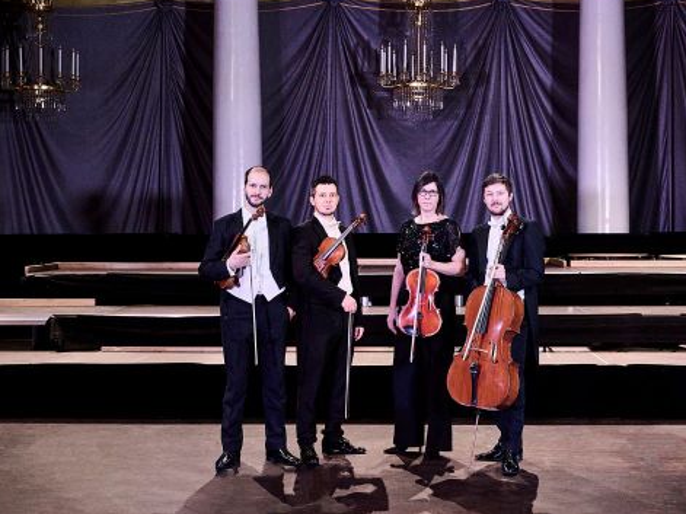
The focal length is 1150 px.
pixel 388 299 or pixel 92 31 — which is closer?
pixel 388 299

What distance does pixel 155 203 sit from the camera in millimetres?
12119

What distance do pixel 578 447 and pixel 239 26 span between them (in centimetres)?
613

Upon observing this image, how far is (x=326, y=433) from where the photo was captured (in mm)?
5603

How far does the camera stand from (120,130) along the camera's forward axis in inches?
477

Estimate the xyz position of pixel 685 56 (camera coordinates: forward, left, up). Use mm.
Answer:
(11632, -3485, 2046)

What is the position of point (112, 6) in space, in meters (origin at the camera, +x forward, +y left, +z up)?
(12.07, 2.42, 2.63)

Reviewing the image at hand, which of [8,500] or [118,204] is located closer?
[8,500]

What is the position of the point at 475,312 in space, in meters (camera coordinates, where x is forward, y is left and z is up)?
(4.91, -0.57, -0.24)

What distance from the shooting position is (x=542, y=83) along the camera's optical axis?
11767mm

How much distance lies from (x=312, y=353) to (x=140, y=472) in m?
0.95

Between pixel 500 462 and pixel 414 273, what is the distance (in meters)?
1.01

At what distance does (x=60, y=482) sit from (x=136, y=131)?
7.48m

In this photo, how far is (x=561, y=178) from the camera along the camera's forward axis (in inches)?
468

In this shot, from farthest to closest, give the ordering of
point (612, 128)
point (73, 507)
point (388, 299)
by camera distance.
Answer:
point (612, 128)
point (388, 299)
point (73, 507)

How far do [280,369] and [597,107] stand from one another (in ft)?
20.9

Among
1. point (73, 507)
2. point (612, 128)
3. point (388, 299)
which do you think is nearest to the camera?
point (73, 507)

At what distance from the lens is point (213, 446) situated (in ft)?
19.2

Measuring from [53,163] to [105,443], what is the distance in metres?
6.83

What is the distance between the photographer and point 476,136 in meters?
11.9

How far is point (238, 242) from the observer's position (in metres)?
5.02

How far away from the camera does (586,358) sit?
726cm
